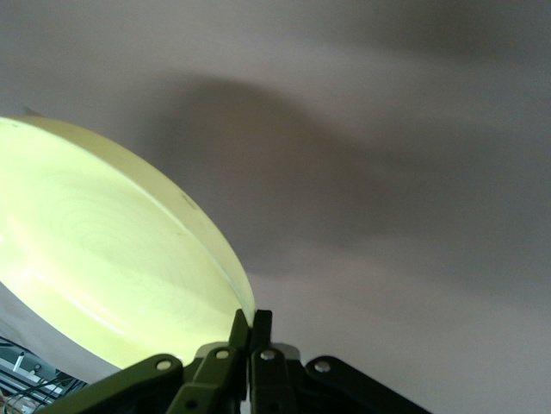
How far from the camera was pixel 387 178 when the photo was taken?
0.763 ft

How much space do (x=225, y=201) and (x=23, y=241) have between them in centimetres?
15.0

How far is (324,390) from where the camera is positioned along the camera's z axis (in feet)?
0.333

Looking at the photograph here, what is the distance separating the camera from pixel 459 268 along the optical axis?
252 millimetres

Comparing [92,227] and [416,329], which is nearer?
[92,227]

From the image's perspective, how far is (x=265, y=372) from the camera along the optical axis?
0.352 ft

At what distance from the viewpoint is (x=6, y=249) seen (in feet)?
0.635

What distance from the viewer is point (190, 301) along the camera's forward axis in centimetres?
18.6

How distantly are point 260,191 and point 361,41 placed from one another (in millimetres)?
135

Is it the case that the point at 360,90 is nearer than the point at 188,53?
Yes

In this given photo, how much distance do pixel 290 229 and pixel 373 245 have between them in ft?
0.231

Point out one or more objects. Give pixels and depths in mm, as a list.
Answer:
- plate (102, 267): 195 mm

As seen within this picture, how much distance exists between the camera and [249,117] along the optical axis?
24.5 cm

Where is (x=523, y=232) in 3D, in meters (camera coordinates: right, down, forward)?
(0.164, 0.016, 0.220)

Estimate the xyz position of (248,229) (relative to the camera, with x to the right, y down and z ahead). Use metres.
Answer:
(-0.027, 0.020, 0.309)

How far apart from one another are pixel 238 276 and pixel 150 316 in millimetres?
102

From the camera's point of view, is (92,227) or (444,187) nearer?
(92,227)

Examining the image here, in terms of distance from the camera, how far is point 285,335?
1.255ft
